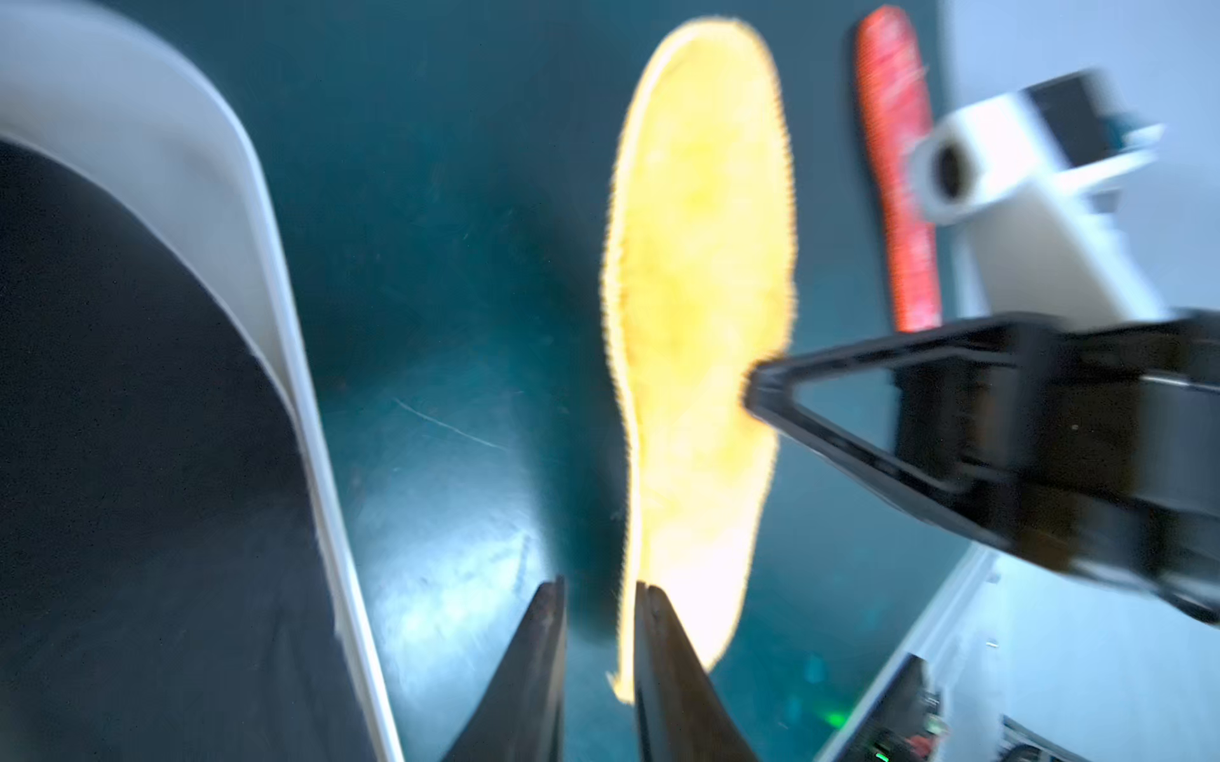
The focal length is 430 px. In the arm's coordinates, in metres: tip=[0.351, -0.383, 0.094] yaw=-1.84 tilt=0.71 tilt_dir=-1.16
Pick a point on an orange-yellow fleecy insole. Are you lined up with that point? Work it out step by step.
Orange-yellow fleecy insole: at (701, 239)
Where the gripper would land, going straight down: (488, 505)
Error right in the image ~ 0.058 m
Error up in the image ~ 0.090 m
Image right, in the arm's axes = (cos(yaw), sin(yaw)) = (cos(-1.84), sin(-1.84)) = (-0.266, -0.964)
Image up, in the arm's axes = (-sin(yaw), cos(yaw)) = (0.964, -0.266)
Move = error right * image right + error up * image up = 0.058 * (-0.266, -0.964) + 0.090 * (0.964, -0.266) = (0.071, -0.080) m
Target = tip + move = (0.351, -0.383) + (0.071, -0.080) = (0.422, -0.463) m
Length of the move = sqrt(0.071**2 + (-0.080)**2) = 0.107 m
Lined up (within 0.02 m)? 0.107 >= 0.02, so no
